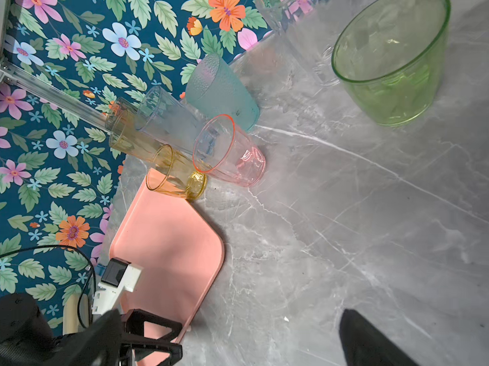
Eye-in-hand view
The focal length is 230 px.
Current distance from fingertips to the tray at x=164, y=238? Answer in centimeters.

41.4 cm

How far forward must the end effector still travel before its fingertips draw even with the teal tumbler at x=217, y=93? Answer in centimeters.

29.4 cm

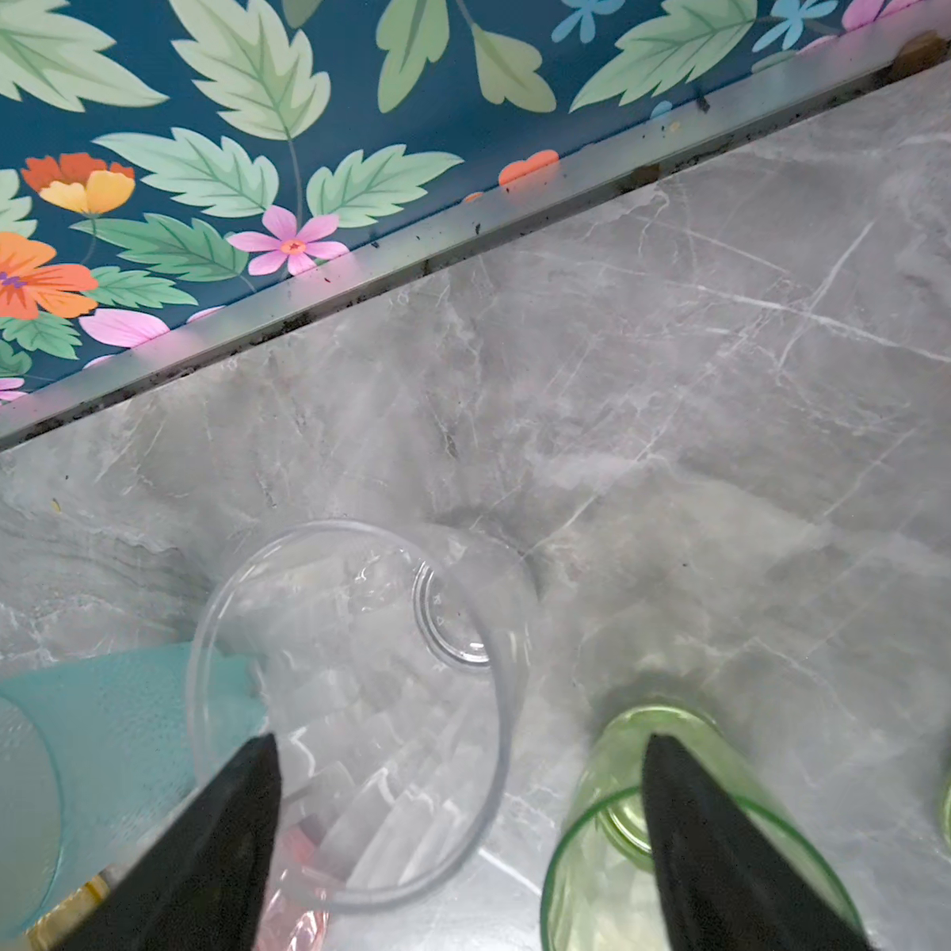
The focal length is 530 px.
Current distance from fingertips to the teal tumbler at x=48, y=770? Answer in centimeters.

16.5 cm

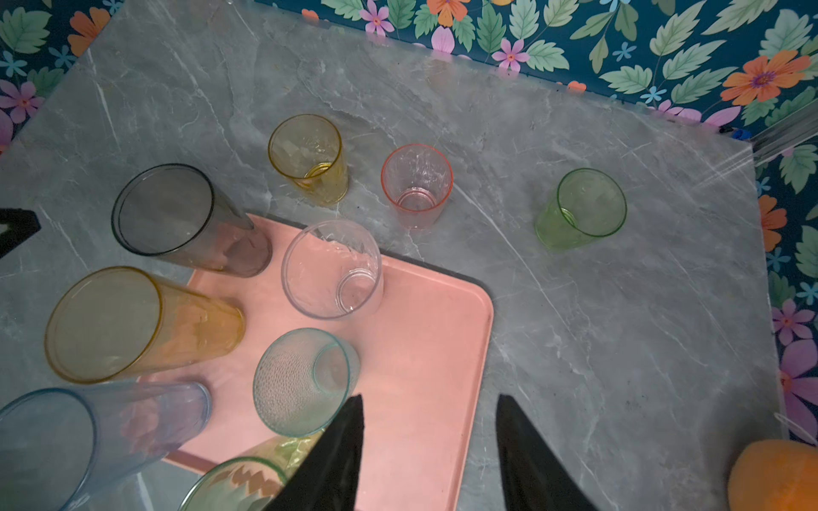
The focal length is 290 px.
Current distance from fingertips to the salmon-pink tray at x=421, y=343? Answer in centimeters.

27.6 cm

